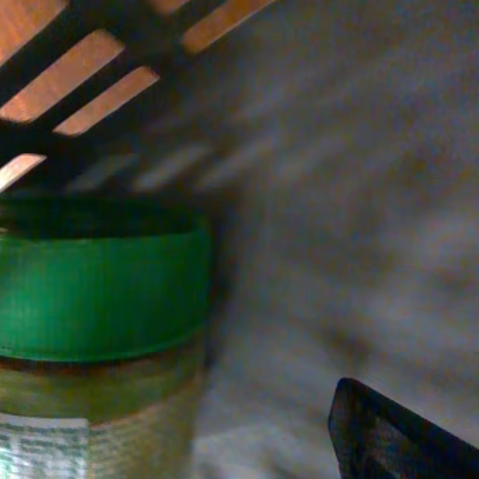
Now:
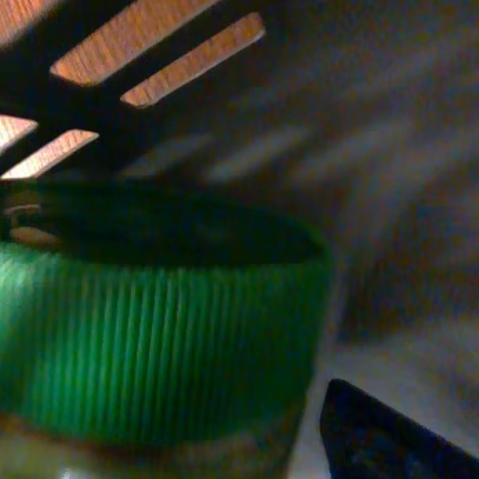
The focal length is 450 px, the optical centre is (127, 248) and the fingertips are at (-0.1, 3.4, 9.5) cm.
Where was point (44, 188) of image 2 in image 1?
[4, 201]
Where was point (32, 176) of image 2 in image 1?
out of view
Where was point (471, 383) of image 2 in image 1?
[346, 335]
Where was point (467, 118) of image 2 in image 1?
[321, 131]
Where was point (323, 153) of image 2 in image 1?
[221, 164]
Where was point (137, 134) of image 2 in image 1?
[75, 157]
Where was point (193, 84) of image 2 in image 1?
[113, 116]
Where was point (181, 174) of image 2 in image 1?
[117, 186]
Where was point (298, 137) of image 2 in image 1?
[201, 152]
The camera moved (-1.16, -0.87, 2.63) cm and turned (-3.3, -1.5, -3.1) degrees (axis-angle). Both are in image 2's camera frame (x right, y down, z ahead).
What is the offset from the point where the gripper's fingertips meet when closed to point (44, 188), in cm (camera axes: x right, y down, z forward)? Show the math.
Match in image 1: (4, 201)
Lens distortion: small
Corrected for the turn = (4, 201) rotated by (3.3, 1.5, 3.1) degrees = (19, 169)
Shift in x = 19 - 44 = -25 px
Pixels from centre = 19 - 127 = -108 px
Depth = (focal length * move right - pixels from centre * move ahead) / shift = (450 * (-1.16) - (-108) * 2.63) / (-25) = (-522 - (-284.04)) / (-25) = -237.96 / (-25) = 9.5 cm
Right of the camera = (x - centre x) * depth / focal length = (44 - 127) * 9.5 / 450 = -1.8 cm
Down from the camera = (y - centre y) * depth / focal length = (188 - 248) * 9.5 / 450 = -1.3 cm
Offset = (right, down, depth) - fingertips = (-1.8, -1.3, 9.5) - (-0.1, 3.4, 9.5) = (-1.7, -4.7, 0.0) cm
Between the fingers? no
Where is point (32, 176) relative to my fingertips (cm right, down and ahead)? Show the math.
Match in image 1: out of view, so can't triangulate
Estimated depth ≈ 9.7 cm
Right of the camera = (x - centre x) * depth / focal length = (32 - 127) * 9.7 / 450 = -2.0 cm
Down from the camera = (y - centre y) * depth / focal length = (176 - 248) * 9.7 / 450 = -1.6 cm
Offset = (right, down, depth) - fingertips = (-2.0, -1.6, 9.7) - (-0.1, 3.4, 9.5) = (-1.9, -5.0, 0.2) cm
Between the fingers? no
